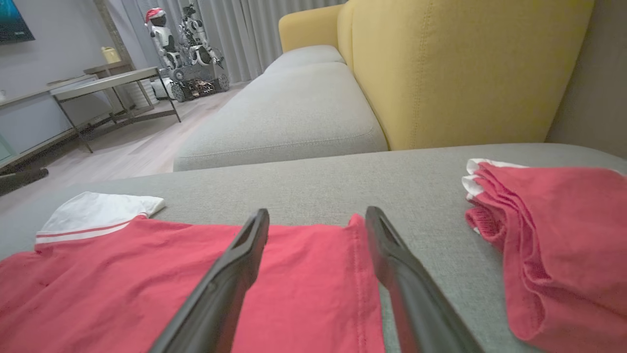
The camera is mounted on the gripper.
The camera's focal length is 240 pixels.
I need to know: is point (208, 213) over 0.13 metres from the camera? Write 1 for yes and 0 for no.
1
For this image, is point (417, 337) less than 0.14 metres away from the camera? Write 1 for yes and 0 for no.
1
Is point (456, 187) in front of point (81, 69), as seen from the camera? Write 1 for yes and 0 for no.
1
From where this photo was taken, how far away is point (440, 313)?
0.061 metres
